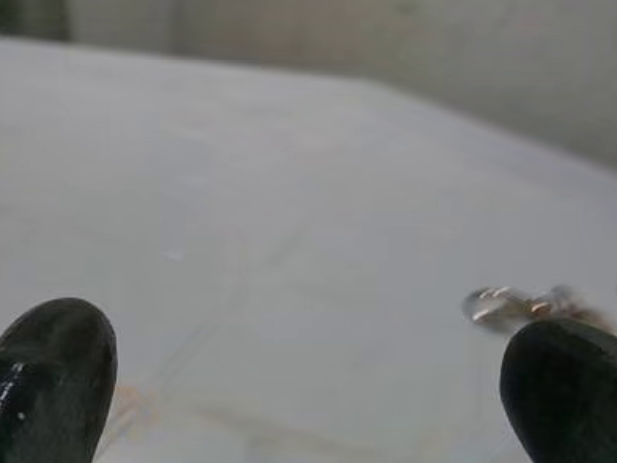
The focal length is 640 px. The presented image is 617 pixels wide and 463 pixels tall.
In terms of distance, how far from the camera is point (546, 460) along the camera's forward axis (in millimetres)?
92

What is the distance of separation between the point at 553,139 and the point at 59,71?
26.94 inches

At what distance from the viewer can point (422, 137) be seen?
770mm

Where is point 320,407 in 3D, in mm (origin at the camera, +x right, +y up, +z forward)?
(4, -60, 215)

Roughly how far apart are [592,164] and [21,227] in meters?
0.836

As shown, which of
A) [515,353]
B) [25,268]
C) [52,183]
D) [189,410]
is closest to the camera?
[515,353]

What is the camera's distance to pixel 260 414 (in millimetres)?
203

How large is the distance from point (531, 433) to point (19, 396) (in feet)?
0.238

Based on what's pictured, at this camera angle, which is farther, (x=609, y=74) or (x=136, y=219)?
(x=609, y=74)

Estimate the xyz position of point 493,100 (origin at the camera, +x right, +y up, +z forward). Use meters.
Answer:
(0.283, 0.200, 1.023)

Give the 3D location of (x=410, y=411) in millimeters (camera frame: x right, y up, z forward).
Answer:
(36, -64, 225)

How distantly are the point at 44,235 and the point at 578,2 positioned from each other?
2.879 ft

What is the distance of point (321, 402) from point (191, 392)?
45mm

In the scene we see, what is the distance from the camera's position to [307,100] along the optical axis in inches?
31.44

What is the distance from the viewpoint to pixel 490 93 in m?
1.024

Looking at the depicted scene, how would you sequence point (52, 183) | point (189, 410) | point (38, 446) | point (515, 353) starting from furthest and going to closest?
point (52, 183), point (189, 410), point (515, 353), point (38, 446)

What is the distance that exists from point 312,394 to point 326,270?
11.1cm

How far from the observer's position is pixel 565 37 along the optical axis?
950 mm

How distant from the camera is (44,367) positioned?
2.85 inches

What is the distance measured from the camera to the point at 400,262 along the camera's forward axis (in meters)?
0.358

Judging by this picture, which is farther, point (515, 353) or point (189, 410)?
point (189, 410)

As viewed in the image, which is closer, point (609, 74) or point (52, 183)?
point (52, 183)

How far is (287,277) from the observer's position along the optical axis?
0.307 m
